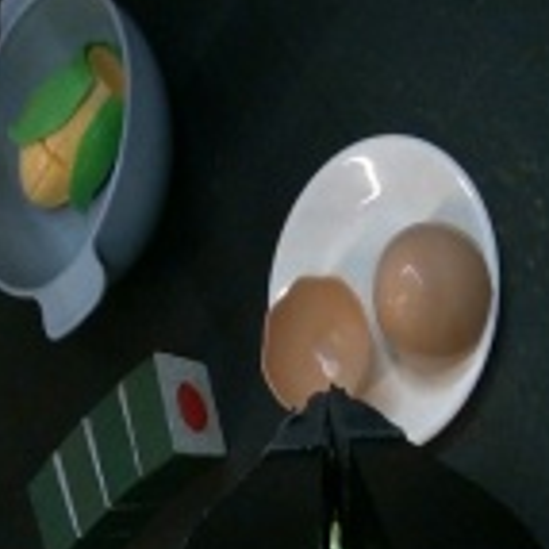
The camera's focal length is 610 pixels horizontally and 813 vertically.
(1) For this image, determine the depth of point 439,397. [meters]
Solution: about 0.239m
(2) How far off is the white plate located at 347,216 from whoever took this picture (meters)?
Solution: about 0.282m
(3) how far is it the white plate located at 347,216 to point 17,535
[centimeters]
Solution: about 26.5cm
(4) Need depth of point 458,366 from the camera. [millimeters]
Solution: about 237mm
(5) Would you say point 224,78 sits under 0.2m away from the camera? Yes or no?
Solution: no
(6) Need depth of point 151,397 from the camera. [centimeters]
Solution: about 28.6cm
